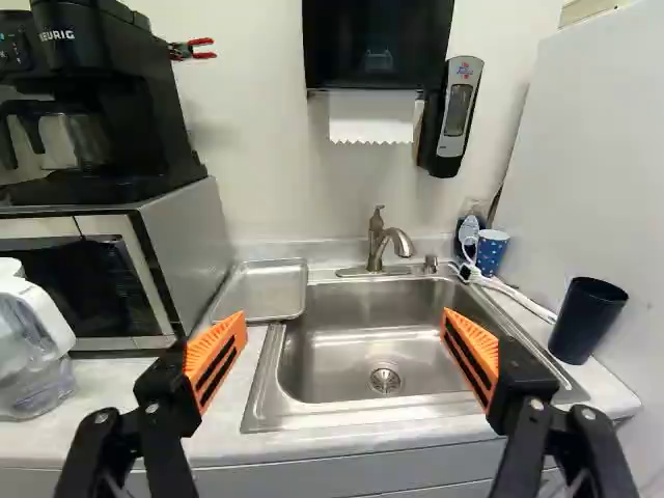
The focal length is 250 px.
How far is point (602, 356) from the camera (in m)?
0.51
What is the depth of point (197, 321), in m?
0.61
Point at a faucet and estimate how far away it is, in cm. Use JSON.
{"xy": [381, 236], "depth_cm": 71.7}
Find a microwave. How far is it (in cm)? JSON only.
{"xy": [132, 274], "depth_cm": 44.1}
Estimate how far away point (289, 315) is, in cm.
62.9
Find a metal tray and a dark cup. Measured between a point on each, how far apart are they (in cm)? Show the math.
Metal tray: at (268, 289), depth ≈ 76.6 cm
Dark cup: at (593, 303), depth ≈ 44.3 cm
Offset in the image plane ≈ 68.7 cm
Depth offset = 76.6 - 44.3 = 32.3 cm
Distance = sqrt(offset in the image plane^2 + depth offset^2) = sqrt(68.7^2 + 32.3^2) = 75.9 cm
